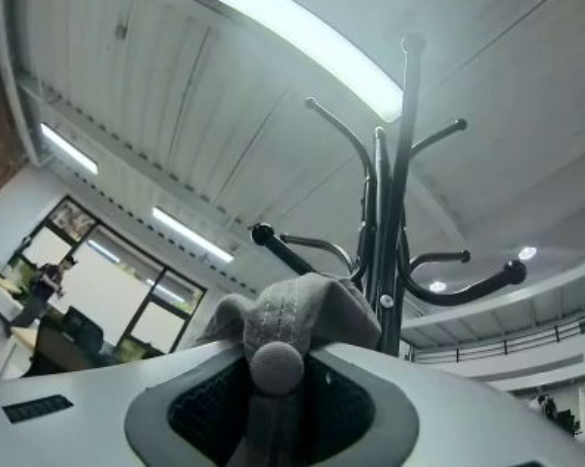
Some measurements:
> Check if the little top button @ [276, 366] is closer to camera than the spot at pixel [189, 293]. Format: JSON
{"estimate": true}
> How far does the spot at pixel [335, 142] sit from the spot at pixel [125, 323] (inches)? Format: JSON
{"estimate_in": 161.6}
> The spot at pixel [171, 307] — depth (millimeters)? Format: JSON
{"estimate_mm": 3499}
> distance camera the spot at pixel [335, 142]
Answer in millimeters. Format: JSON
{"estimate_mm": 1607}
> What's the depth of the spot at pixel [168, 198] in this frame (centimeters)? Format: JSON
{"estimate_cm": 272.2}
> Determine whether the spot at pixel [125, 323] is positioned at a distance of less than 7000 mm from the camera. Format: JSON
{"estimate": true}
